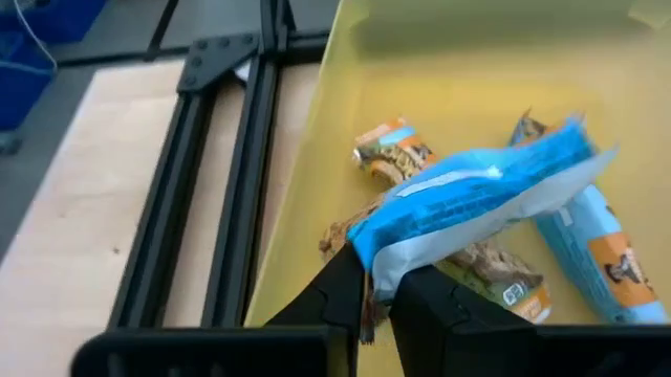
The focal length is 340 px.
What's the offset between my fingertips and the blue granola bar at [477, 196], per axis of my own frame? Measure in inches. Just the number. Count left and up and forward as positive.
-1.1, 0.9, -0.3

